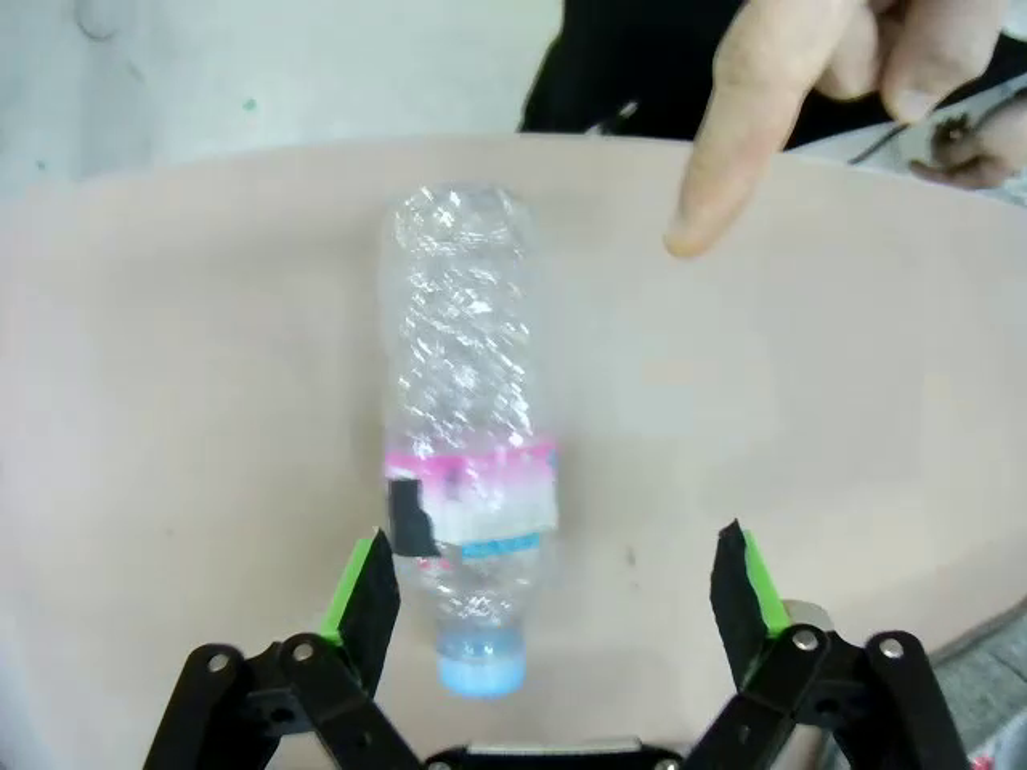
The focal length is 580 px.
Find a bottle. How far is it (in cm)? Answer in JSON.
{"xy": [469, 453], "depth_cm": 16.8}
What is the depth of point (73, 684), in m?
0.196
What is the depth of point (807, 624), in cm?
9.9
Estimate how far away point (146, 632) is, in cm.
20.2
